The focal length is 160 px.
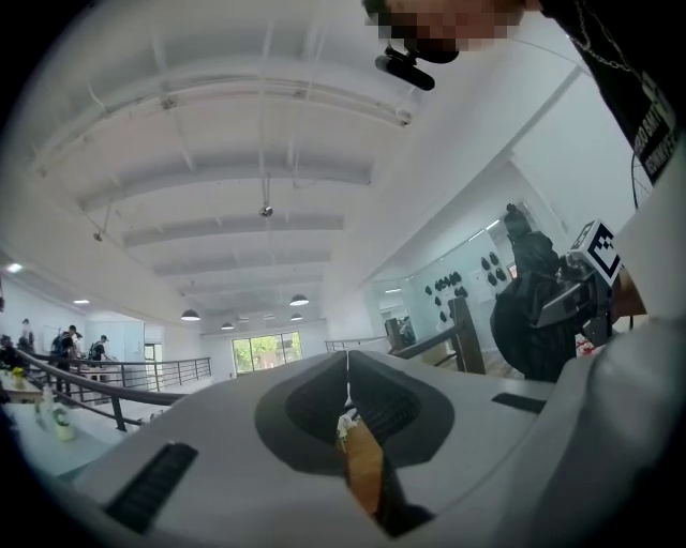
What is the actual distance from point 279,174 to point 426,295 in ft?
13.69

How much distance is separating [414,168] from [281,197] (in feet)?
7.18

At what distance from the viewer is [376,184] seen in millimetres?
2394

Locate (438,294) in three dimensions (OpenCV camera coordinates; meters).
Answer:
(2.297, 0.523, 3.605)

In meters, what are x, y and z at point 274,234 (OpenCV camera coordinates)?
(-1.602, -0.891, 3.503)

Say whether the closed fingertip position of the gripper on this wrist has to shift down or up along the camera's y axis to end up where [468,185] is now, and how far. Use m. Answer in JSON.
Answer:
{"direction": "up", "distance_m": 0.846}

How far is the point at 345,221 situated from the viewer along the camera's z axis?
364.1 centimetres

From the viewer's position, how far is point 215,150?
4.837ft

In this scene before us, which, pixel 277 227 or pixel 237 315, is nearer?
pixel 277 227

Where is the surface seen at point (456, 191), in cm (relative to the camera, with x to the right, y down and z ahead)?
(103.5, -76.9, 123.5)

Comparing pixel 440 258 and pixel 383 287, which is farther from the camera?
pixel 383 287

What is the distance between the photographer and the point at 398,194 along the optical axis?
1987mm

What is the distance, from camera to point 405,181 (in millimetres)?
1818

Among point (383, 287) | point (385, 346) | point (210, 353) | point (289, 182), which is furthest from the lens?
point (210, 353)

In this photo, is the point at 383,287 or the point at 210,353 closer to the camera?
the point at 383,287

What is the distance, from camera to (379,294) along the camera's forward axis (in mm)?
4415

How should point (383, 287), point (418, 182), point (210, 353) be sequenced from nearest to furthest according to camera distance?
point (418, 182) < point (383, 287) < point (210, 353)

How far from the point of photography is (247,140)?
153.6 centimetres

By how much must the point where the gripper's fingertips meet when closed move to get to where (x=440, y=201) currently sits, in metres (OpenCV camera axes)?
(0.957, -0.783, 1.314)

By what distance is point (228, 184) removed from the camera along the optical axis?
1.88 meters

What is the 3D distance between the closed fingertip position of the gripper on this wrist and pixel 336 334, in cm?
613.3

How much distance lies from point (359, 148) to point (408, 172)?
0.88m

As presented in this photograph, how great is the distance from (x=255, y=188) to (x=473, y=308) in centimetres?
468.4

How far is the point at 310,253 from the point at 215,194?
115.93 inches

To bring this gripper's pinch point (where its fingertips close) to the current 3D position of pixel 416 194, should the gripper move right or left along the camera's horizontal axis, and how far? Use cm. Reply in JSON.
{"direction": "right", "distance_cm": 83.2}

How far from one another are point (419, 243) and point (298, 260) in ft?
11.03

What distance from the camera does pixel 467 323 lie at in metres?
1.36
